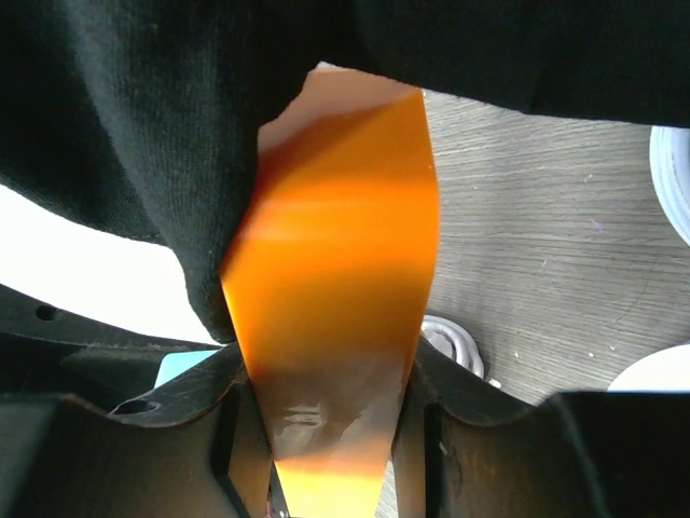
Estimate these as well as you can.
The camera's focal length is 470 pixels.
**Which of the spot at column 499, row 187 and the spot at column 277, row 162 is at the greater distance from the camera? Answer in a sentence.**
When the spot at column 499, row 187 and the spot at column 277, row 162 are compared by camera distance, the farther is the spot at column 499, row 187.

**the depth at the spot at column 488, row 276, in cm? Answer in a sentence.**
The camera sees the spot at column 488, row 276 at a depth of 28.0 cm.

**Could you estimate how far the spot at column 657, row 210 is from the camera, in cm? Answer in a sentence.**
The camera is separated from the spot at column 657, row 210 by 19.9 cm.

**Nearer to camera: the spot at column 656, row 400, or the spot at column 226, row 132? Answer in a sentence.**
Between the spot at column 656, row 400 and the spot at column 226, row 132, the lens is nearest to the spot at column 656, row 400.

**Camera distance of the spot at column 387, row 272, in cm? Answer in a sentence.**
The spot at column 387, row 272 appears at a camera distance of 7.0 cm.

